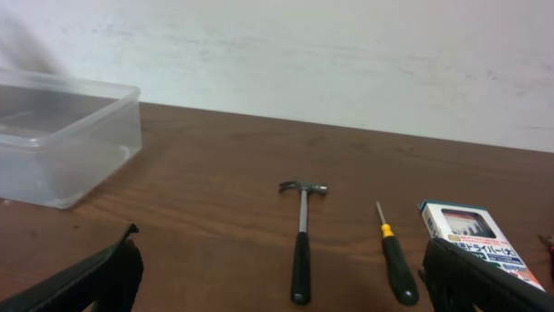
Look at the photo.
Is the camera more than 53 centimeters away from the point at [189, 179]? No.
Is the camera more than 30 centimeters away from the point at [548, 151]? Yes.
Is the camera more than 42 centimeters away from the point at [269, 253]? No.
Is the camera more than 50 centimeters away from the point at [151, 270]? No.
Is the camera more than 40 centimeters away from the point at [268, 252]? No.
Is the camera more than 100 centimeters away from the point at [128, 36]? No.
